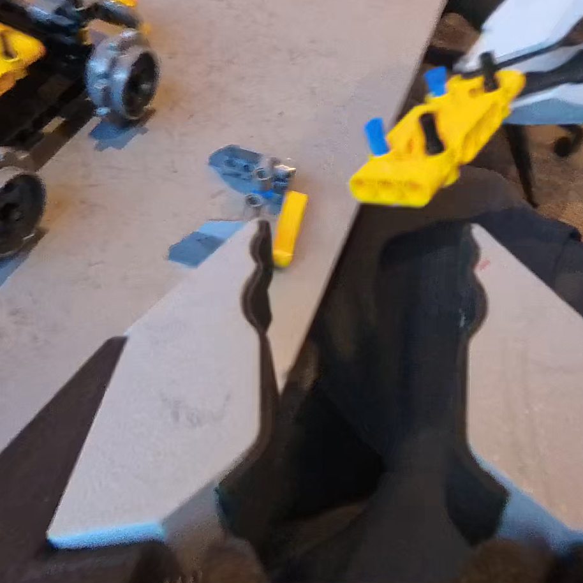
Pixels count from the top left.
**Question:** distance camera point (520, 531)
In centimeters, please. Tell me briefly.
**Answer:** It's 6.3 centimetres away.

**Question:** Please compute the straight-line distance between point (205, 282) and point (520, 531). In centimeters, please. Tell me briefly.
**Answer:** That's roughly 7.3 centimetres.

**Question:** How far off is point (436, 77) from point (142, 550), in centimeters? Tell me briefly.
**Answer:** Just about 13.2 centimetres.

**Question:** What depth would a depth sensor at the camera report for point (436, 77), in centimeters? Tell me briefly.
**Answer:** Somewhere near 14.0 centimetres.

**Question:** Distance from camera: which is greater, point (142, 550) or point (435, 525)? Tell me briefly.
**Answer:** Farther: point (435, 525)

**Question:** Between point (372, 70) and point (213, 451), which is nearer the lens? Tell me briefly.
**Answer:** Going with point (213, 451).

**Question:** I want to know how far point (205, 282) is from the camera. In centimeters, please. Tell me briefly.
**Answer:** Close to 11.0 centimetres.

